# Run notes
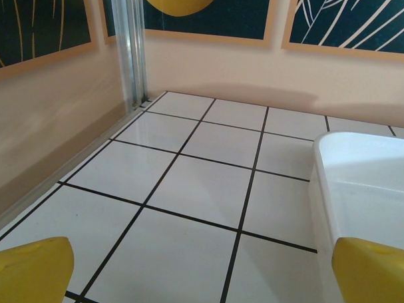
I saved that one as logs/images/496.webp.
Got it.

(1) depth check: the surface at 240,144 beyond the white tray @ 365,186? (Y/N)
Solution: Y
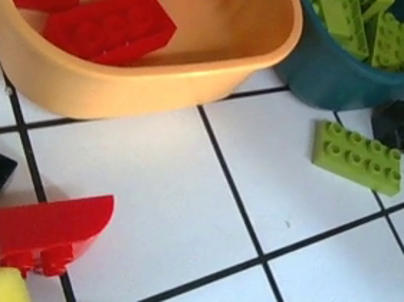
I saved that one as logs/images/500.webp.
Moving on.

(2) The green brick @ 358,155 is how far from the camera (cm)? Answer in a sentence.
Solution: The camera is separated from the green brick @ 358,155 by 35.9 cm.
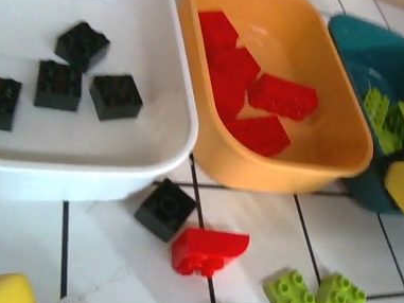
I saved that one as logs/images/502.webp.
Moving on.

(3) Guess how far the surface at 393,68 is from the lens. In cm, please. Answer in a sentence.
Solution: Seen from the camera, the surface at 393,68 lies at a depth of 53.2 cm.
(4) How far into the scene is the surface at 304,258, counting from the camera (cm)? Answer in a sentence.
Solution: Seen from the camera, the surface at 304,258 lies at a depth of 34.8 cm.
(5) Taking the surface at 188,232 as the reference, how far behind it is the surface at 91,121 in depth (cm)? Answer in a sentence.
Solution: The surface at 91,121 is more remote from the camera than the surface at 188,232 by 4.9 cm.
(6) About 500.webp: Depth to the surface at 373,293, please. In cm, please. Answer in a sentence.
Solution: Relative to the camera, the surface at 373,293 sits at a depth of 33.2 cm.
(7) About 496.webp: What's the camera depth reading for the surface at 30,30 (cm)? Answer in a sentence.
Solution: Seen from the camera, the surface at 30,30 lies at a depth of 30.6 cm.
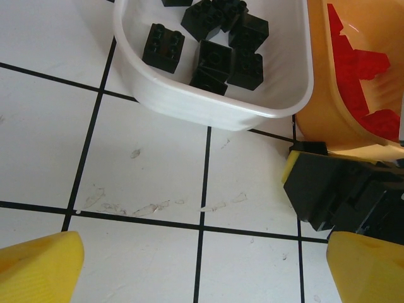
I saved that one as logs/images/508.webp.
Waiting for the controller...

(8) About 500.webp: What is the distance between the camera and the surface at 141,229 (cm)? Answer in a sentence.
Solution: The camera's distance to the surface at 141,229 comes out to 29.8 cm.
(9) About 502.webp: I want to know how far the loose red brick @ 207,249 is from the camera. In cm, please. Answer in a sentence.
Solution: Measured from the camera, the loose red brick @ 207,249 is 28.1 cm away.
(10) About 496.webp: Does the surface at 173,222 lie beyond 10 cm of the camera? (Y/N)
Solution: Y
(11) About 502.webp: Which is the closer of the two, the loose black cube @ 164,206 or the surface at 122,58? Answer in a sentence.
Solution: Comparing the loose black cube @ 164,206 with the surface at 122,58, the nearer to the camera is the loose black cube @ 164,206.
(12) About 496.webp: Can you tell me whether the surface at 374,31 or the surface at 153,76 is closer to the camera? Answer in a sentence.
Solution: Between the surface at 374,31 and the surface at 153,76, the lens is nearest to the surface at 374,31.
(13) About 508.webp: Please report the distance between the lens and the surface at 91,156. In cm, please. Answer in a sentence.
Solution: From the lens, the surface at 91,156 is about 19.0 cm away.
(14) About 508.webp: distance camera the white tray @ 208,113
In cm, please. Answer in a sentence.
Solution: Looking through the camera, the white tray @ 208,113 is about 19.5 cm away.
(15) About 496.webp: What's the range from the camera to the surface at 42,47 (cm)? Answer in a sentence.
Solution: By my estimate, the surface at 42,47 is 32.5 cm from the camera.
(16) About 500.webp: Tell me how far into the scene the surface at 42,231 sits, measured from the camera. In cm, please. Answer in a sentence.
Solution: The distance from the camera to the surface at 42,231 is 24.7 cm.
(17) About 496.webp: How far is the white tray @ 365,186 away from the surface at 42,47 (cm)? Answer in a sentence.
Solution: In the real scene, the white tray @ 365,186 and the surface at 42,47 are separated by 42.1 cm, point to point.
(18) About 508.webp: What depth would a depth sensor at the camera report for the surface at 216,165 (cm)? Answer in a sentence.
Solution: The depth of the surface at 216,165 is 22.6 cm.
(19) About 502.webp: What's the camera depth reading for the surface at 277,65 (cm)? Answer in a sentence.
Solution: The surface at 277,65 is at a depth of 47.2 cm.
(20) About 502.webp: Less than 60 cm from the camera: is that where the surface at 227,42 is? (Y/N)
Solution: Y
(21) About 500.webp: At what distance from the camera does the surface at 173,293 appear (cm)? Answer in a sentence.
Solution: By my estimate, the surface at 173,293 is 28.9 cm from the camera.
